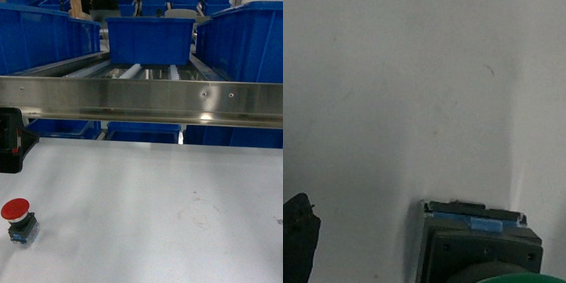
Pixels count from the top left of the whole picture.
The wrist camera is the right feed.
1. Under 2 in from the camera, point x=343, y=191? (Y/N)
N
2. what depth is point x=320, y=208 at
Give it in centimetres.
14.7 cm
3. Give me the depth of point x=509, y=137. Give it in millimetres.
150 mm
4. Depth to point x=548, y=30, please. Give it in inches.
5.9 in
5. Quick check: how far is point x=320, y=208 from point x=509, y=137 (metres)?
0.061 m
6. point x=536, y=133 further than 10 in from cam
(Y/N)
N
